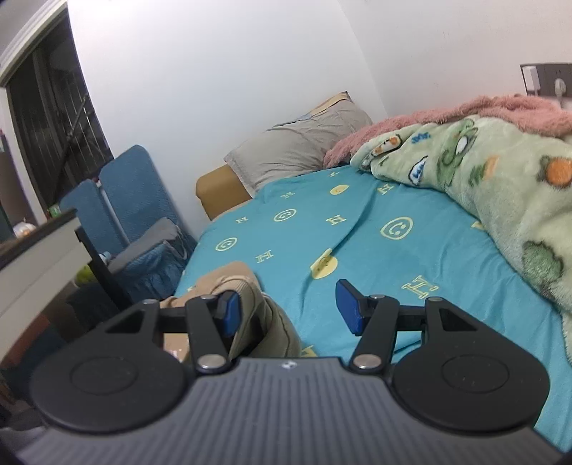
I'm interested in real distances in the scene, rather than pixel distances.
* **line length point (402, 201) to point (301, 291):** 350 millimeters
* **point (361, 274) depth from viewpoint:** 436 millimeters
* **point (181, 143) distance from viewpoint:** 1290 millimeters
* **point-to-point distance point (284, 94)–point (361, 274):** 1117 millimeters
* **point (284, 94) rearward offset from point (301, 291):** 815 millimeters
